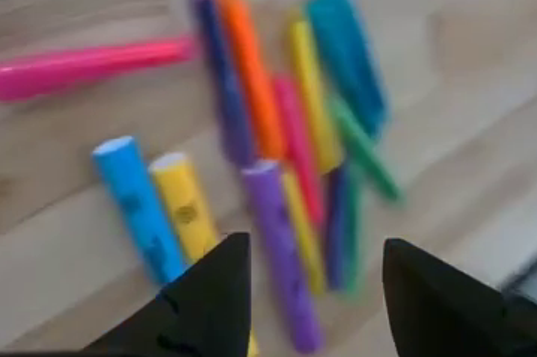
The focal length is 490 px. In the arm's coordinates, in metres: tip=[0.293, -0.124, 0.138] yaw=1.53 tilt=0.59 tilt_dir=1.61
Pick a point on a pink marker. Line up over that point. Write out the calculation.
Pink marker: pixel (81, 64)
Where the gripper would land: (138, 143)
Offset right in the image: about -0.021 m
Offset up in the image: about 0.036 m
Image right, in the arm's axes = (cos(yaw), sin(yaw)) = (cos(1.53), sin(1.53)) = (0.041, 0.999)
Image up, in the arm's axes = (-sin(yaw), cos(yaw)) = (-0.999, 0.041)
Move = offset right * image right + offset up * image up = -0.021 * (0.041, 0.999) + 0.036 * (-0.999, 0.041) = (-0.037, -0.020) m
Target = tip + move = (0.293, -0.124) + (-0.037, -0.020) = (0.256, -0.144) m
Length of the move = sqrt((-0.037)^2 + (-0.020)^2) = 0.042 m
Already lined up (within 0.02 m)? 0.042 >= 0.02, so no
